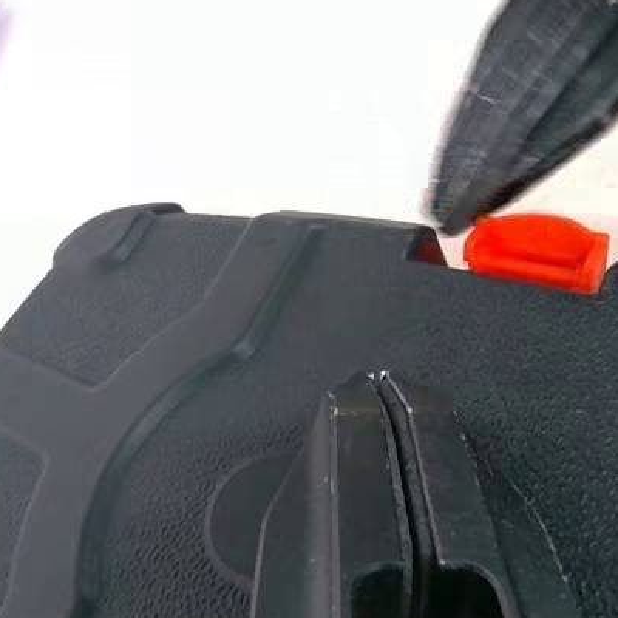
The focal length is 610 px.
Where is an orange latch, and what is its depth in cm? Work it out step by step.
Position in the image: (536, 251)
Opposite edges: (469, 236), (605, 261)
Apparent span = sqrt((605 - 469)^2 + (261 - 236)^2) = 138 px
Real span: about 2.6 cm
Distance = focal length * real span / apparent span = 610 * 2.6 / 138 = 11.5 cm
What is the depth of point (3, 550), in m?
0.114
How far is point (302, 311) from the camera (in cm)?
12.6
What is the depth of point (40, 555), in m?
0.110
